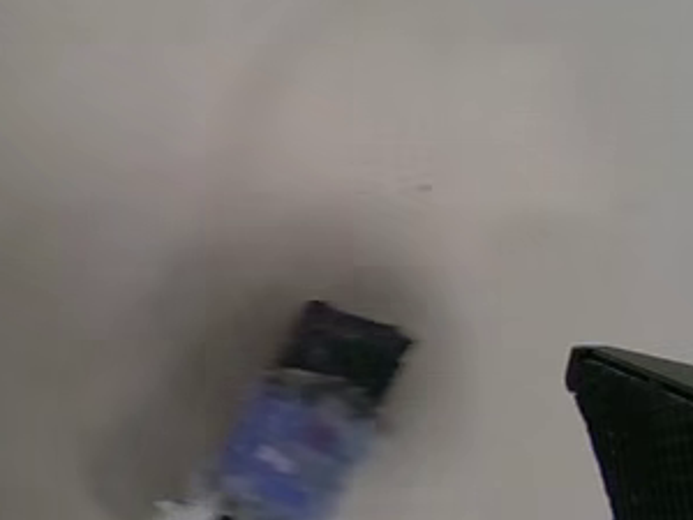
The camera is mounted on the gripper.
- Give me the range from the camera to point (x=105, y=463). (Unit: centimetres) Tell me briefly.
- Relative to the camera, point (x=105, y=463) sits at a depth of 11.8 centimetres.
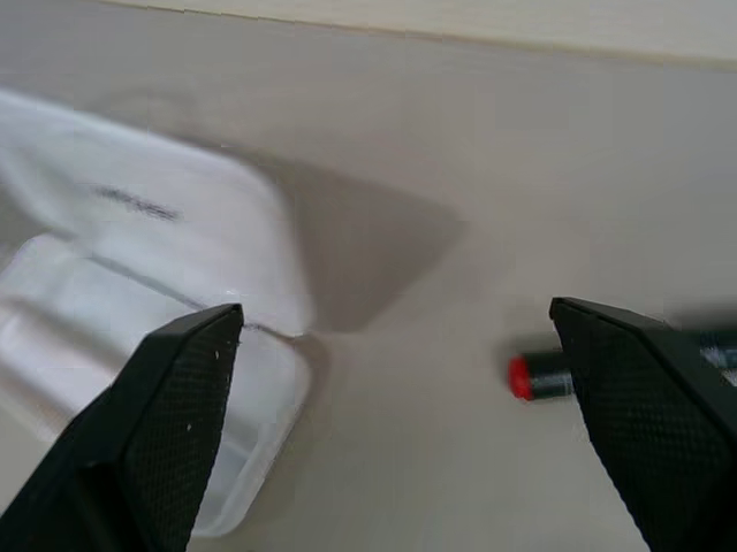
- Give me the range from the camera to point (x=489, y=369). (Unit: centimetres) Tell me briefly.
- Relative to the camera, point (x=489, y=369) sits at a depth of 18.2 centimetres.
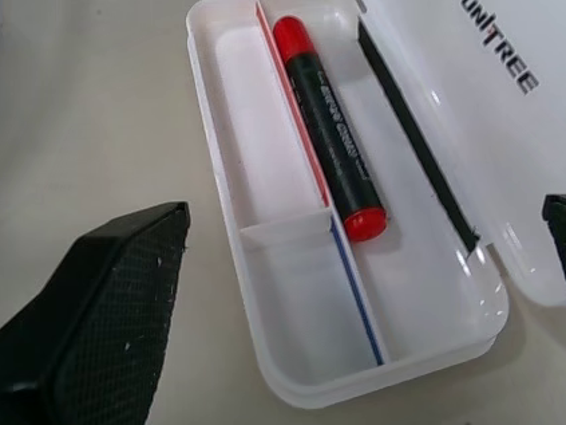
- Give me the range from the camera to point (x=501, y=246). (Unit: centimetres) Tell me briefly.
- Relative to the camera, point (x=501, y=246) sits at a depth of 19.2 centimetres.
